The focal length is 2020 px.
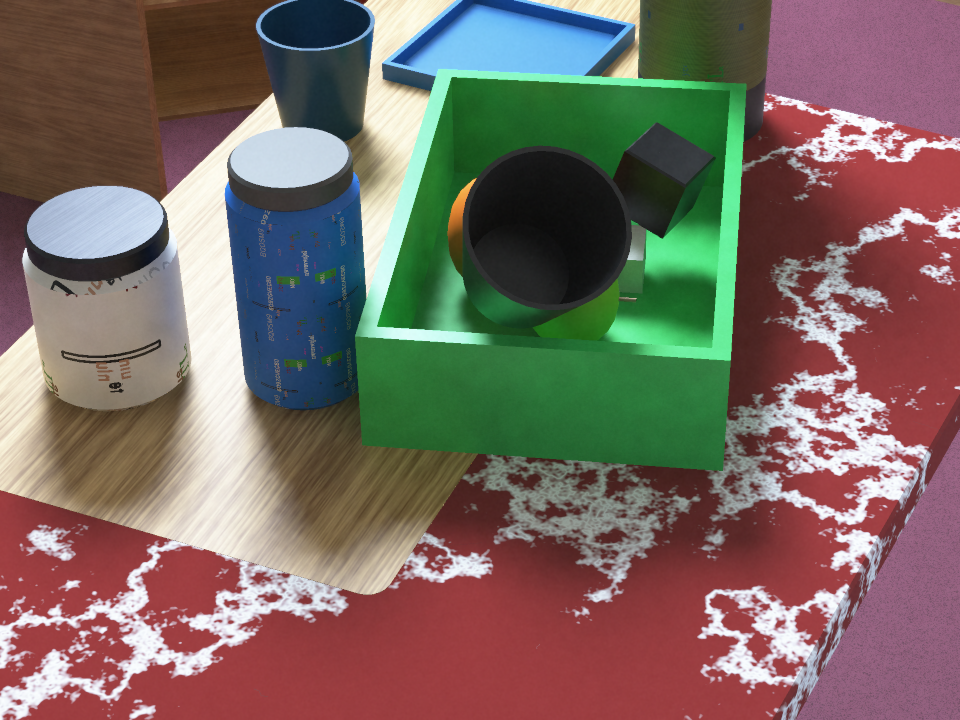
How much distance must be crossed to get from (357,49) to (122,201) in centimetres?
26.9

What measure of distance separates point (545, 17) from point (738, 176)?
0.371m

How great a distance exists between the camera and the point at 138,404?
1.149 m

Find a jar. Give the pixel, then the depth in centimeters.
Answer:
(296,265), 108.6 centimeters

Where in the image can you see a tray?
(509, 42)

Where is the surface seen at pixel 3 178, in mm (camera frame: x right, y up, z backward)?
(-625, 238, -2651)

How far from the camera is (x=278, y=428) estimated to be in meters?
1.139

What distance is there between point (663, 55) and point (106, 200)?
1.340ft

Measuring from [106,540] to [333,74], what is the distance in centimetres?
41.5

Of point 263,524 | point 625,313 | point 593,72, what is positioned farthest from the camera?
point 593,72

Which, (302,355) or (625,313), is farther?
(625,313)

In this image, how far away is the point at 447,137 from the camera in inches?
51.59

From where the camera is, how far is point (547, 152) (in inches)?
42.44

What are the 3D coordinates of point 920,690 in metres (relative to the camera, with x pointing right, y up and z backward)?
(0.418, -0.314, -1.917)

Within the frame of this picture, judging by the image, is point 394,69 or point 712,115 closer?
point 712,115

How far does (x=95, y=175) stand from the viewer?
8.445ft

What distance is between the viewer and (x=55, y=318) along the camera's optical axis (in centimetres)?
111.6

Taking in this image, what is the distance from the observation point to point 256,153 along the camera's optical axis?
42.97 inches

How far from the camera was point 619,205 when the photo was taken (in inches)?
42.43
